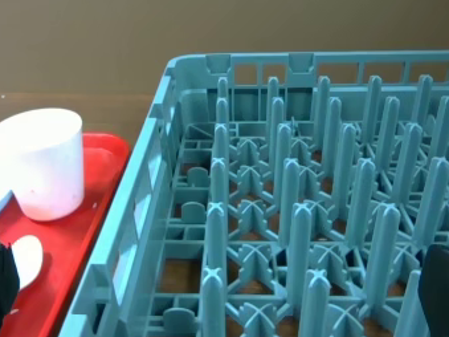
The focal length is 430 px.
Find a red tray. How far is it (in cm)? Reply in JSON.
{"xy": [66, 235], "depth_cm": 36.6}
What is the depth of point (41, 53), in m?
0.649
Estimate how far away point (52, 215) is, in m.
0.376
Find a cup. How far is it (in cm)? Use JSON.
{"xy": [37, 138], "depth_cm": 37.0}
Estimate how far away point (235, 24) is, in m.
0.606
